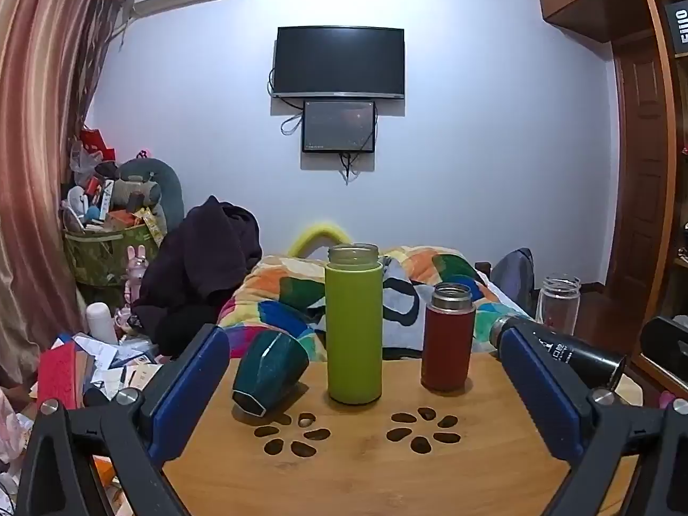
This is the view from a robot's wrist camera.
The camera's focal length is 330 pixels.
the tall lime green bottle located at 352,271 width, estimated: 6.0 centimetres
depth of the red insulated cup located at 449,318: 35.8 centimetres
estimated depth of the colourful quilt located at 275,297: 86.9 centimetres
